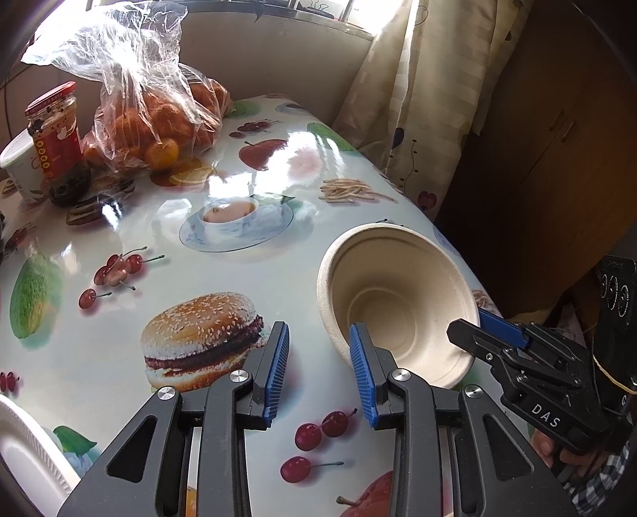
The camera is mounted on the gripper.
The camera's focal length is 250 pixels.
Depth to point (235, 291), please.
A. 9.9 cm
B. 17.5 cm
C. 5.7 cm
B
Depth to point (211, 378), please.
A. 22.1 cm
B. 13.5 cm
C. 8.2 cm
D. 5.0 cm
B
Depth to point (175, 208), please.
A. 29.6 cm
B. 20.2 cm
B
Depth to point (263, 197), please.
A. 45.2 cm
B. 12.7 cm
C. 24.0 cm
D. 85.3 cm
C
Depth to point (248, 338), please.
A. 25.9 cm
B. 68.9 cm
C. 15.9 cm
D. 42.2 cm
C
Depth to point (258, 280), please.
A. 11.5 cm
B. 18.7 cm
B
